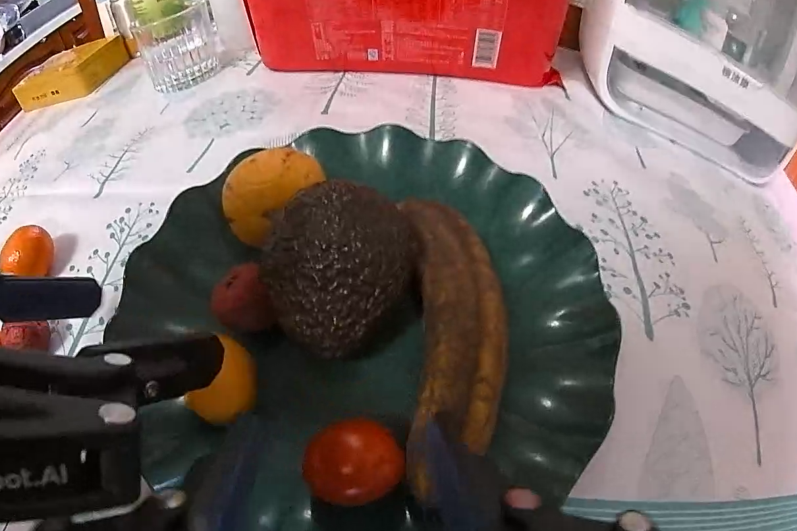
Tell me how wide the tomato at [353, 461] is. Reply in plain English.
The real-world width of the tomato at [353, 461] is close to 37 millimetres.
Can you tell how far the tomato at [353, 461] is from the camera? Reply in plain English.
The tomato at [353, 461] lies at roughly 133 millimetres from the camera.
